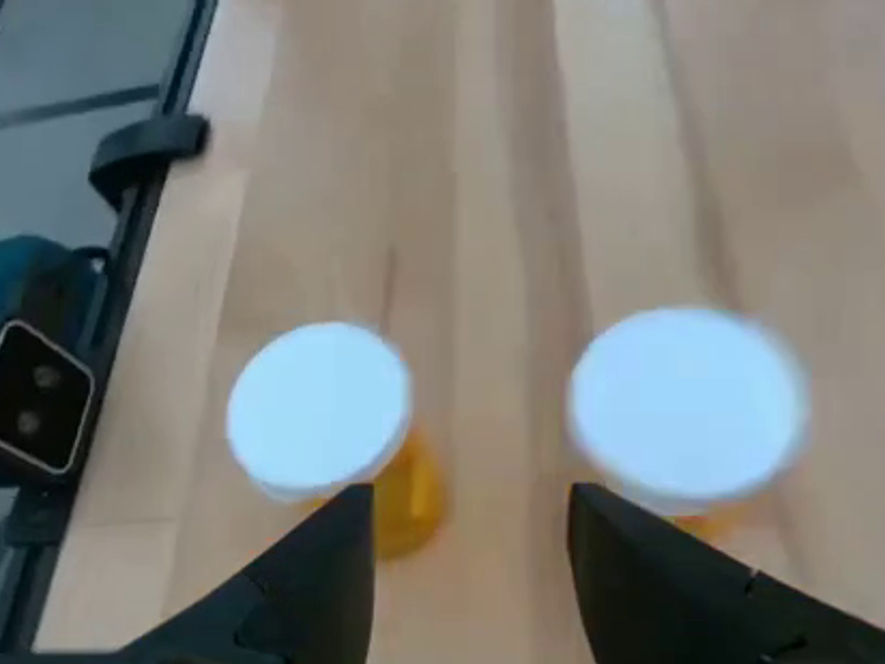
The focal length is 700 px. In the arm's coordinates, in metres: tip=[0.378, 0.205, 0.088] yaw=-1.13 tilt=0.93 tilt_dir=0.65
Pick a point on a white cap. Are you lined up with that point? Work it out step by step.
White cap: pixel (688, 405)
Going straight down, the gripper lands at: (540, 637)
Error right in the picture ≈ 0.040 m
Error up in the picture ≈ 0.031 m
Picture right, in the arm's axes = (cos(yaw), sin(yaw)) = (cos(-1.13), sin(-1.13)) = (0.427, -0.904)
Picture up, in the arm's axes = (-sin(yaw), cos(yaw)) = (0.904, 0.427)
Move = error right × picture right + error up × picture up = 0.040 × (0.427, -0.904) + 0.031 × (0.904, 0.427) = (0.045, -0.023) m
Target = tip + move = (0.378, 0.205) + (0.045, -0.023) = (0.423, 0.182) m
Distance to move = √(0.045² + (-0.023)²) = 0.051 m
Lined up (within 0.02 m)? 0.051 ≥ 0.02, so no
